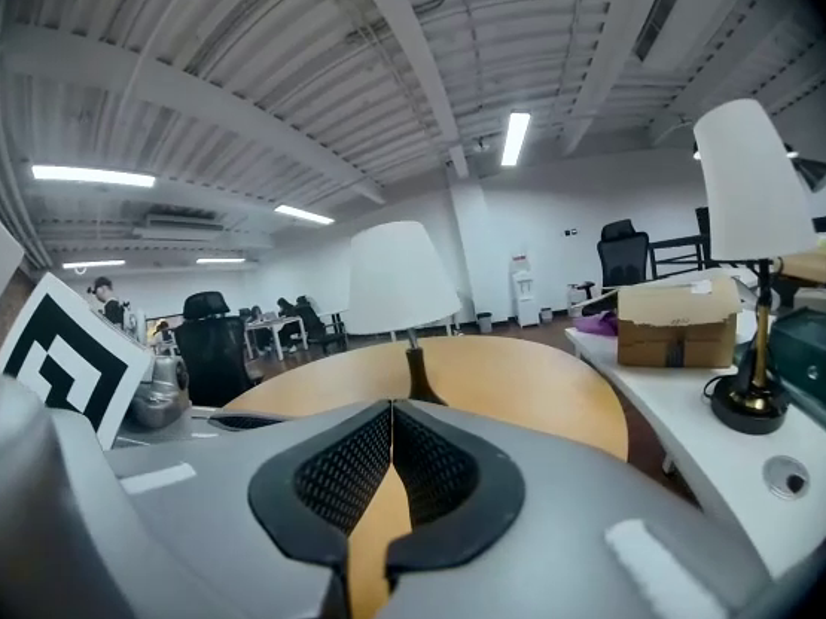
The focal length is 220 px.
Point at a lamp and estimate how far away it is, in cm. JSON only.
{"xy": [402, 277], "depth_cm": 33.9}
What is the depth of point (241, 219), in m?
4.042
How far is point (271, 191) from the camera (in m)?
3.405
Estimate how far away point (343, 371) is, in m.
0.764
